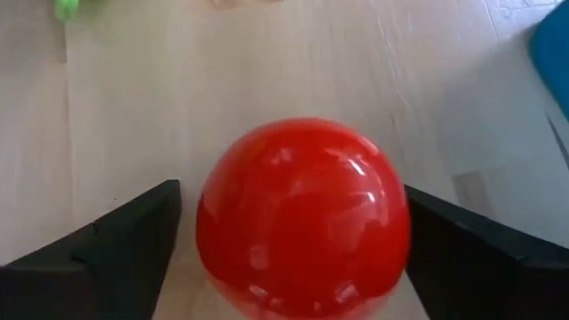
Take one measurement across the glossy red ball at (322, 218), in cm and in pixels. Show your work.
Actual span ≈ 5.0 cm
Endpoints: (196, 218), (409, 218)
Span in pixels = 409 - 196 = 213 px
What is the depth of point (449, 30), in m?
0.129
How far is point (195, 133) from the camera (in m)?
0.116
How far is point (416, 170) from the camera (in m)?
0.114
